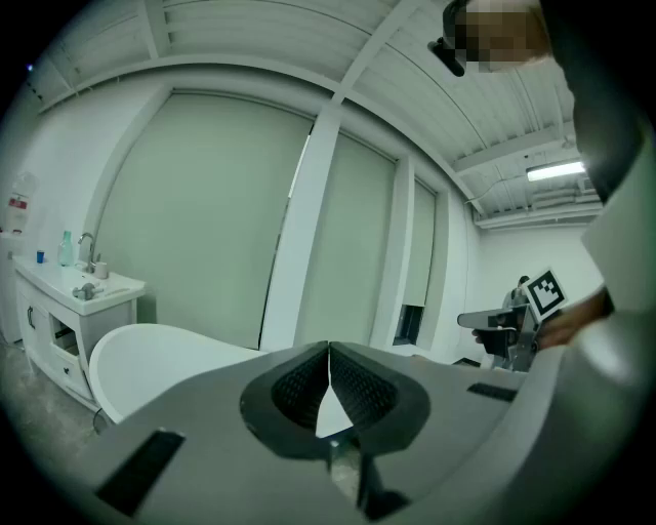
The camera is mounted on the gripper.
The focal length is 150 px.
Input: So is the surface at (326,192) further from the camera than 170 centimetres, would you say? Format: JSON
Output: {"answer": false}
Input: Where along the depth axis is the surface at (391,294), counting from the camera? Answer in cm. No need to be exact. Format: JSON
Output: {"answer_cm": 138}
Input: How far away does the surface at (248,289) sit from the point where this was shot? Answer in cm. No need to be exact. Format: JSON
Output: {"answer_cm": 98}
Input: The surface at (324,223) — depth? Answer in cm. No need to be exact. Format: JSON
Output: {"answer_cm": 122}
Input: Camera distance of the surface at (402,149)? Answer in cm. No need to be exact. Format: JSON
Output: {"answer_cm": 144}
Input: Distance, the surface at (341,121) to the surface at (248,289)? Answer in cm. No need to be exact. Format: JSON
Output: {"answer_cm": 176}
